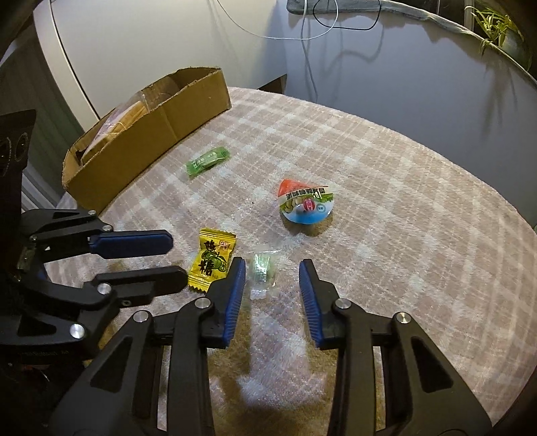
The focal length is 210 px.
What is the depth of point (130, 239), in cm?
11.0
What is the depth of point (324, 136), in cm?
20.9
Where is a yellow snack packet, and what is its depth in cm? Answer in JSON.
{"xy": [217, 244], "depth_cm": 14.6}
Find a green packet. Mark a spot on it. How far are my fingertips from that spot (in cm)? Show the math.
Where the fingertips would meet: at (271, 268), depth ≈ 12.9 cm
Green packet: at (217, 155), depth ≈ 20.8 cm
Forward = object depth - fingertip depth = 20.8 - 12.9 = 7.9 cm
Right of the fingertips ≈ -5.7 cm
Down from the fingertips ≈ -9.7 cm
Distance = √(forward² + right² + down²) = √(7.9² + (-5.7)² + (-9.7)²) = 13.7 cm
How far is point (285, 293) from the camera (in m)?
0.13
